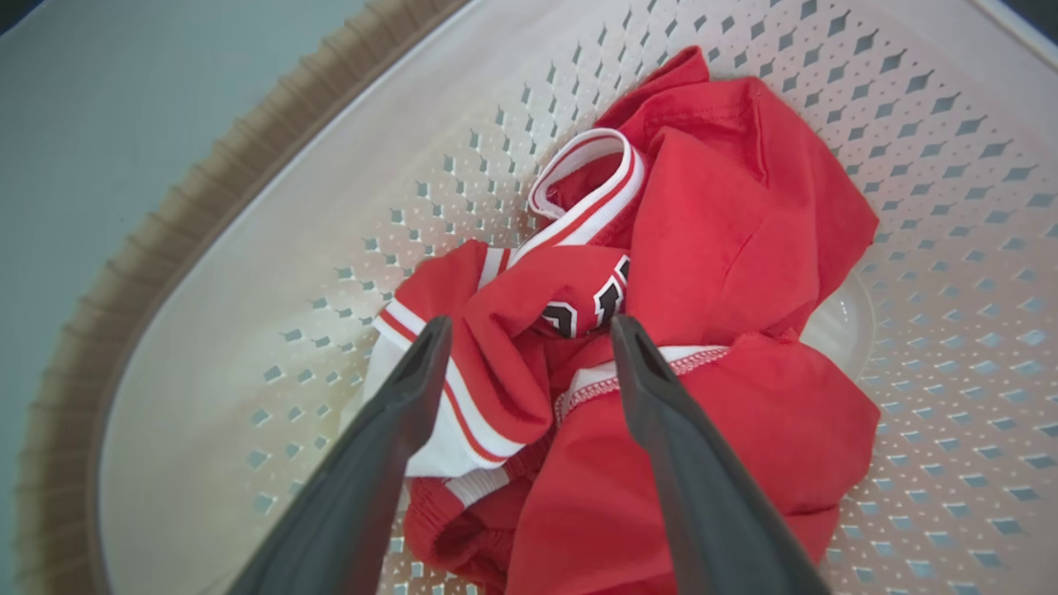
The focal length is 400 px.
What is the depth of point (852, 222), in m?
0.178
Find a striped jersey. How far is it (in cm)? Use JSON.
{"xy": [488, 373], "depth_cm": 14.2}
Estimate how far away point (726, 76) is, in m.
0.186
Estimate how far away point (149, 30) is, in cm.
24.0
